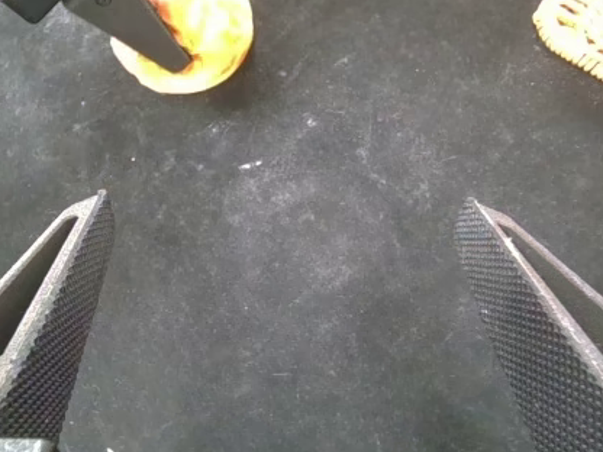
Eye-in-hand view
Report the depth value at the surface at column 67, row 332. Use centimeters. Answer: 9.2
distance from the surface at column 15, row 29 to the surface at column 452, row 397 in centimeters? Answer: 33.9
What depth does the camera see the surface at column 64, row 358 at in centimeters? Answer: 8.9
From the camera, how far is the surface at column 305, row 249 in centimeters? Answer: 21.2
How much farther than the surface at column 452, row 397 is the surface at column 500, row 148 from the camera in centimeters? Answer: 3.7
